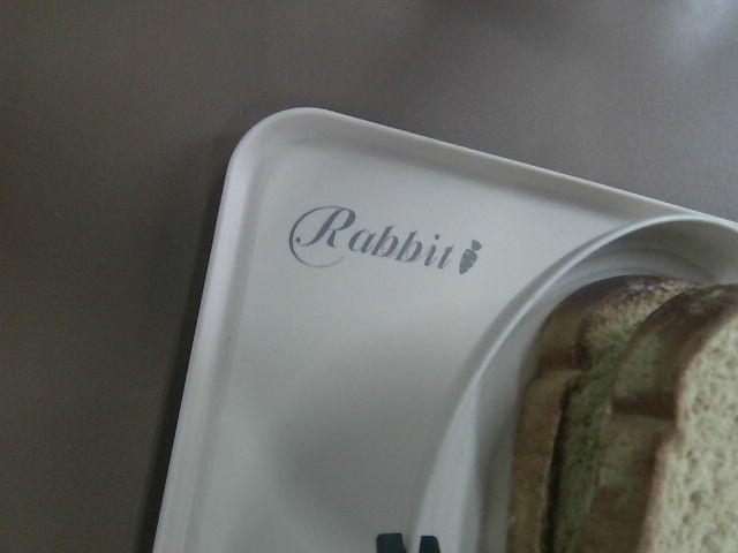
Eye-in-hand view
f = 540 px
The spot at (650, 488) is 11.3cm above the work surface.
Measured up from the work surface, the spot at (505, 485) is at 7.1cm.
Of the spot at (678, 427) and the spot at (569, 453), the spot at (678, 427) is higher.
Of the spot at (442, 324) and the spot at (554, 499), the spot at (554, 499) is higher.
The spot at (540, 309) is 7.1cm above the work surface.
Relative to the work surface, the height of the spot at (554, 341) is 7.7cm.
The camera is 22.5cm above the work surface.
